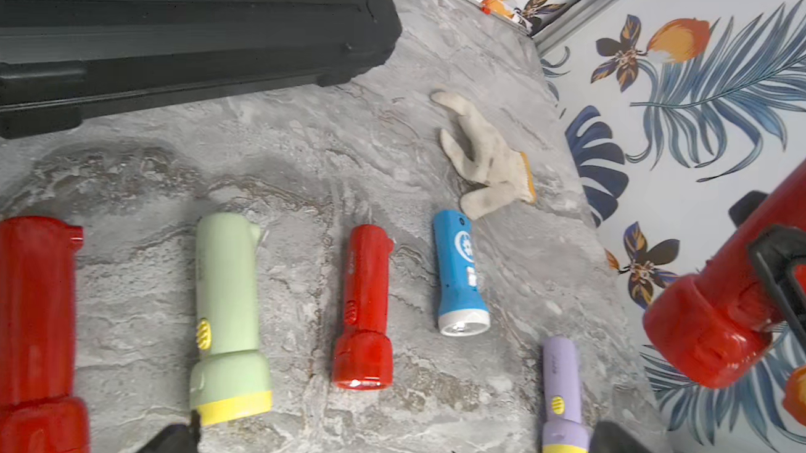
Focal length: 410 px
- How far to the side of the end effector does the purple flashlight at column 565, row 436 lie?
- 0.17 m right
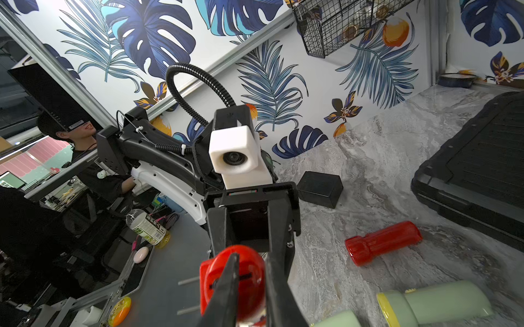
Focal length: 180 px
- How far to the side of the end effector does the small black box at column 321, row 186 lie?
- 0.17 m right
